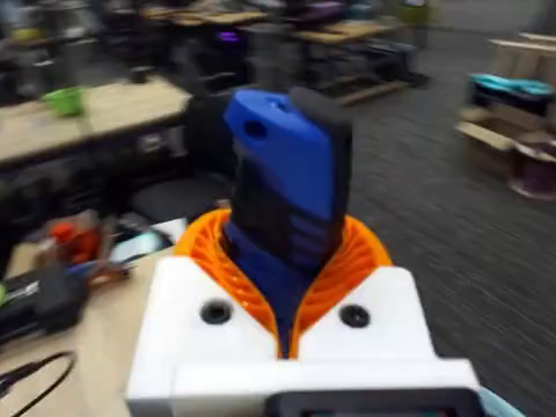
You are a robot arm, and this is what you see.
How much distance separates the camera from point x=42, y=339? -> It's roughly 85.6 centimetres from the lens.
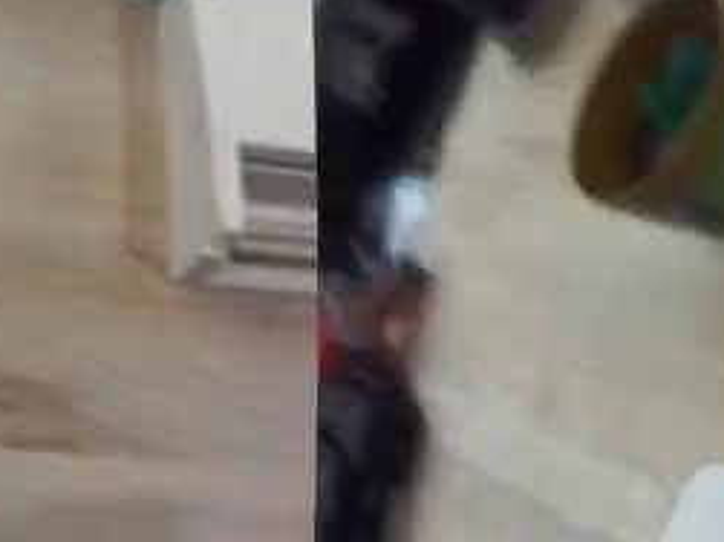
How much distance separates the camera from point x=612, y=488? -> It's roughly 42.9 centimetres from the lens.
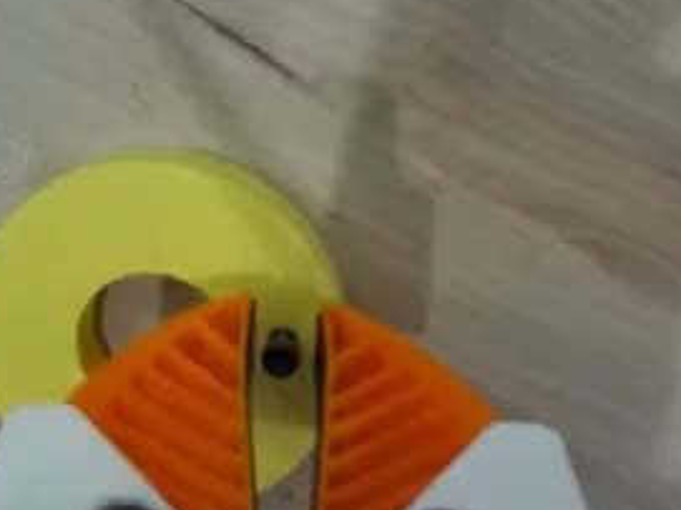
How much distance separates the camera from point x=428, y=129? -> It's roughly 21.0 centimetres from the lens.
